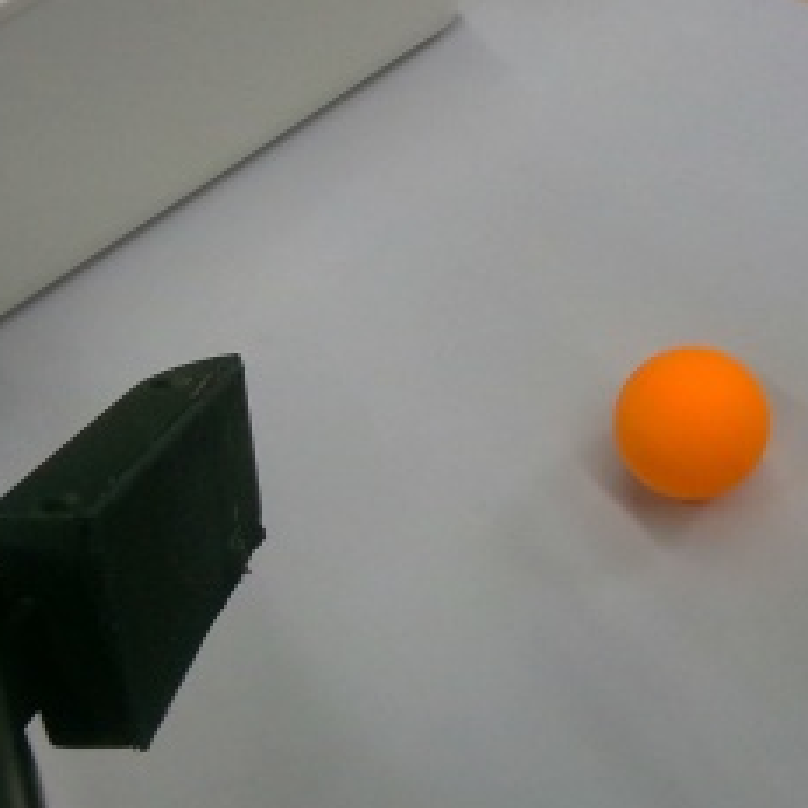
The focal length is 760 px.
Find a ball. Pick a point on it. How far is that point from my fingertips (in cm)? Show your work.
Where the fingertips would meet: pixel (559, 456), depth ≈ 11.2 cm
Ball: pixel (690, 421), depth ≈ 19.1 cm
Forward = object depth - fingertip depth = 19.1 - 11.2 = 7.9 cm
Right of the fingertips ≈ 3.9 cm
Down from the fingertips ≈ -0.4 cm
Distance = sqrt(forward^2 + right^2 + down^2) = sqrt(7.9^2 + 3.9^2 + (-0.4)^2) = 8.8 cm
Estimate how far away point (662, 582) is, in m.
0.20
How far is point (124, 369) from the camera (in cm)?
27.4
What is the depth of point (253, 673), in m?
0.21
